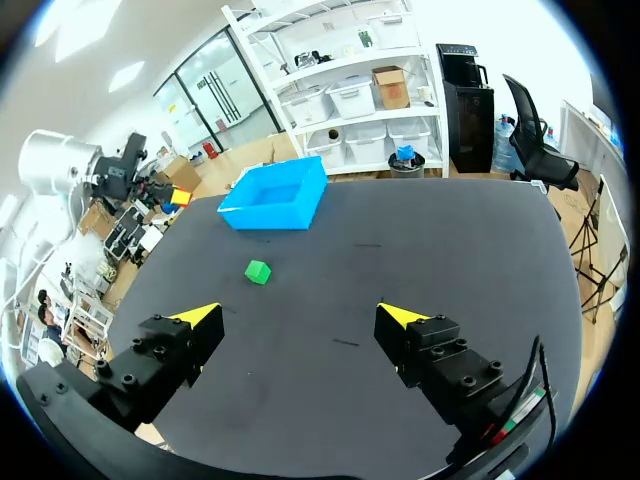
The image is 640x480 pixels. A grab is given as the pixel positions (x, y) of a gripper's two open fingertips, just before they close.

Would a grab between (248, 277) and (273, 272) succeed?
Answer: Yes

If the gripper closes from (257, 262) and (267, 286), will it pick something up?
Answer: Yes

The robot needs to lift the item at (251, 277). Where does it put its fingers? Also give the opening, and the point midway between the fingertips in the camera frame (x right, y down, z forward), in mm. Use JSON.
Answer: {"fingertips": [[250, 291], [270, 259]], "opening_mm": 73, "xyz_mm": [-86, 75, 373]}

